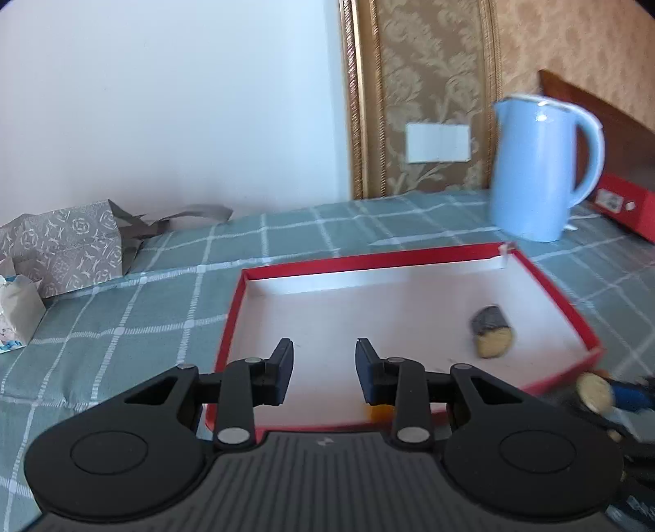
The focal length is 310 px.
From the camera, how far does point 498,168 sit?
434 millimetres

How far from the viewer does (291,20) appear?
0.492 m

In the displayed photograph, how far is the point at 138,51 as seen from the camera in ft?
1.455

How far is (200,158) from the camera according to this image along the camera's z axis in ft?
2.000

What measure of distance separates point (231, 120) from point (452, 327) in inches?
23.29

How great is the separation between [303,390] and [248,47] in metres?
0.654

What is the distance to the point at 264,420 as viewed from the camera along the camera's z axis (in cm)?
20.0

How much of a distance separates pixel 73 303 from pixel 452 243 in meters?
0.561

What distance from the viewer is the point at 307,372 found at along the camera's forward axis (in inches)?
9.43

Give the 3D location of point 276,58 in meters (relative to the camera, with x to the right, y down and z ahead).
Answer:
(-0.102, -0.461, 0.535)

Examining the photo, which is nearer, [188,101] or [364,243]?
[364,243]

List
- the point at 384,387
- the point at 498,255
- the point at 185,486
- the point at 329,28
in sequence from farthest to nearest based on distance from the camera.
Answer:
the point at 329,28 → the point at 498,255 → the point at 384,387 → the point at 185,486

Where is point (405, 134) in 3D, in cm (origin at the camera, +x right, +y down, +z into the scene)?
(17.6, -29.8, 59.9)

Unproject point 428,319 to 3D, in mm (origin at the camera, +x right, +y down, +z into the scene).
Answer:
(99, 44, 279)

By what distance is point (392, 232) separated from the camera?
45.0cm

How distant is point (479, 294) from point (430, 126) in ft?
1.524

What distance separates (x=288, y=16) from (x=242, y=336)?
0.649 m

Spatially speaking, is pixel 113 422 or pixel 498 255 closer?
pixel 113 422

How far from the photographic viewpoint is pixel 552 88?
0.590 m

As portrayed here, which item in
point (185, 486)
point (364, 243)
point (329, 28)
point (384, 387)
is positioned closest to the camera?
point (185, 486)

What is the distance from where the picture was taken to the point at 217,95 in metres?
0.548

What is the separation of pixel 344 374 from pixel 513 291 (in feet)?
0.704

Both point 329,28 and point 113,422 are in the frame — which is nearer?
point 113,422
